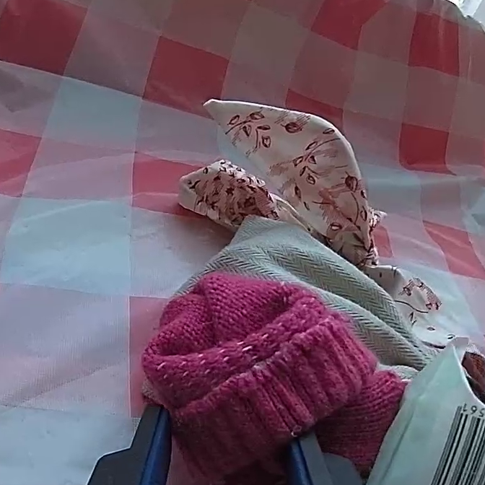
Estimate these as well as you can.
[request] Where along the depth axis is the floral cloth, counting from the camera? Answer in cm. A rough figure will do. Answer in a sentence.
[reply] The floral cloth appears at a camera distance of 19 cm.
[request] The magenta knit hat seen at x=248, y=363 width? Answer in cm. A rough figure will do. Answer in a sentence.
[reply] A grasp on the magenta knit hat seen at x=248, y=363 requires a jaw opening of about 5 cm.
